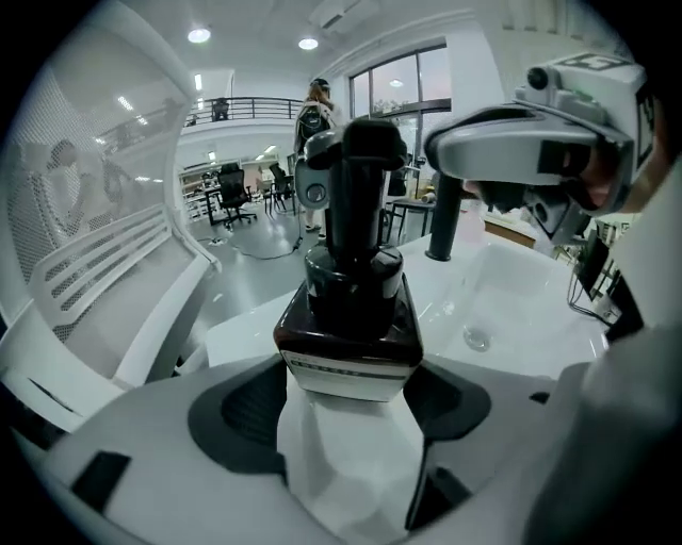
Tell me how far into the scene the point at (429,301) sits, measured from the camera. In feet, please. Answer: 0.6 ft
Which is farther away in this picture, the point at (280,266) or the point at (449,306)? Answer: the point at (280,266)
what depth is the point at (224,229) at
In feet, please. Answer: 7.9 ft
Depth-wise, which is further back, the point at (297,252) or the point at (226,233)? Answer: the point at (226,233)
If you stretched a string from the point at (226,233) straight to the point at (449,306), how long would it be? In feet, please. Answer: 9.6 ft
So how far away from us is the point at (252,268) in this picture? In feet, please. Answer: 4.2 ft
